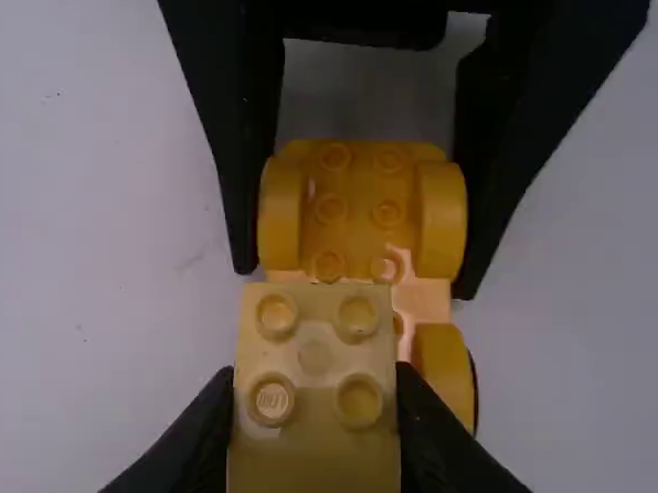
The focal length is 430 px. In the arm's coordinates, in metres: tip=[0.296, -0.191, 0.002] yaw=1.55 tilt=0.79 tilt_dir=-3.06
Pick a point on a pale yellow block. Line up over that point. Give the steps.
Pale yellow block: at (314, 355)
Where the gripper would land: (316, 388)
Offset right in the image ≈ 0.001 m
Offset up in the image ≈ 0.006 m
Image right, in the arm's axes = (cos(yaw), sin(yaw)) = (cos(1.55), sin(1.55)) = (0.021, 1.000)
Image up, in the arm's axes = (-sin(yaw), cos(yaw)) = (-1.000, 0.021)
Move = offset right × image right + offset up × image up = 0.001 × (0.021, 1.000) + 0.006 × (-1.000, 0.021) = (-0.006, 0.001) m
New position = tip + move = (0.296, -0.191) + (-0.006, 0.001) = (0.290, -0.190) m
Length of the move = √((-0.006)² + 0.001²) = 0.006 m
Lined up before moving (within 0.02 m)? 0.006 < 0.02, so yes
